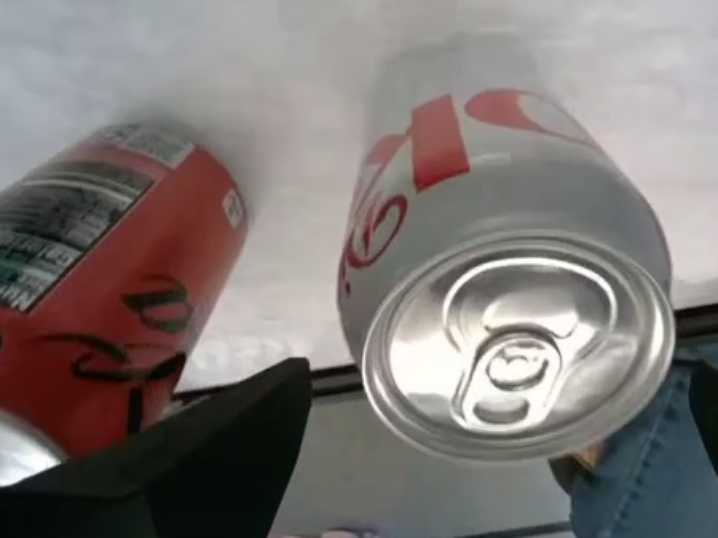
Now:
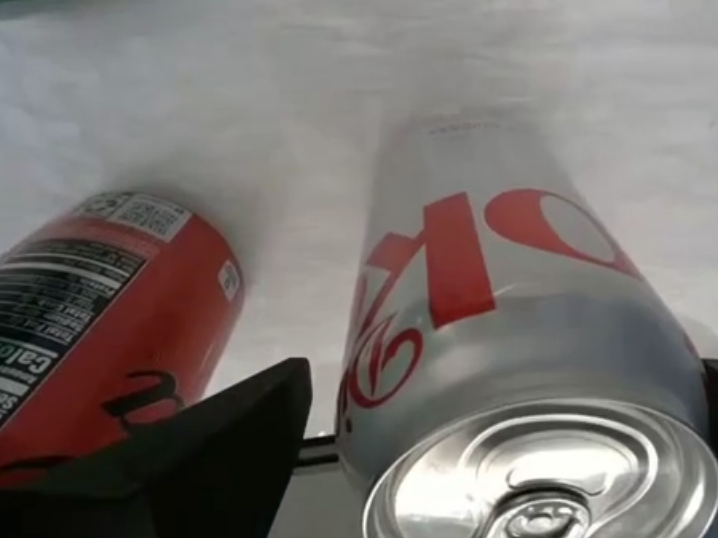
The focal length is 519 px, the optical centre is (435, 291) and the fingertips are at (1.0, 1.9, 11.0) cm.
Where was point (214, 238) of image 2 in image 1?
[217, 168]
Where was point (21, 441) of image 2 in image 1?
[54, 318]
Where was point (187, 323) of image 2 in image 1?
[194, 240]
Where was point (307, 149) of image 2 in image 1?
[304, 83]
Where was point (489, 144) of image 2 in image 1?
[472, 58]
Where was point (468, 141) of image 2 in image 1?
[454, 58]
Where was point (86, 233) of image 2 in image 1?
[100, 157]
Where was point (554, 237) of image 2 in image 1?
[528, 121]
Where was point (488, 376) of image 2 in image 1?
[464, 221]
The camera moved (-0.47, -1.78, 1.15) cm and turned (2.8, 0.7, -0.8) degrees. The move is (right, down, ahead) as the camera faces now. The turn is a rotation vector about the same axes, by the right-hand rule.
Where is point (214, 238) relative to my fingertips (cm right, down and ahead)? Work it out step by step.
Match in image 1: (217, 168)
Lens distortion: small
Without the rotation = (217, 168) rotated by (-2.8, -0.7, 0.8) degrees = (213, 191)
Parallax in y = 191 − 238 = -47 px
Pixels from centre = 191 − 291 = -100 px
Depth = (focal length × move down − pixels from centre × move ahead) / parallax = (519 × (-1.78) − (-100) × 1.15) / (-47) = (-923.82 − (-115)) / (-47) = -808.82 / (-47) = 17.2 cm
Right of the camera = (x − centre x) × depth / focal length = (214 − 435) × 17.2 / 519 = -7.3 cm
Down from the camera = (y − centre y) × depth / focal length = (238 − 291) × 17.2 / 519 = -1.8 cm
Offset = (right, down, depth) − fingertips = (-7.3, -1.8, 17.2) − (1.0, 1.9, 11.0) = (-8.3, -3.7, 6.2) cm
Would closing now pinch that exact spot? no
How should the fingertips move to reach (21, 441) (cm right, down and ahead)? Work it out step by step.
Match in image 1: (54, 318)
Lens distortion: small
Without the rotation = (54, 318) rotated by (-2.8, -0.7, 0.8) degrees = (42, 338)
Parallax in y = 338 − 441 = -103 px
Pixels from centre = 338 − 291 = 47 px
Depth = (focal length × move down − pixels from centre × move ahead) / parallax = (519 × (-1.78) − 47 × 1.15) / (-103) = (-923.82 − 54.05) / (-103) = -977.87 / (-103) = 9.5 cm
Right of the camera = (x − centre x) × depth / focal length = (21 − 435) × 9.5 / 519 = -7.6 cm
Down from the camera = (y − centre y) × depth / focal length = (441 − 291) × 9.5 / 519 = 2.7 cm
Offset = (right, down, depth) − fingertips = (-7.6, 2.7, 9.5) − (1.0, 1.9, 11.0) = (-8.6, 0.8, -1.5) cm
Would closing now pinch that exact spot? no
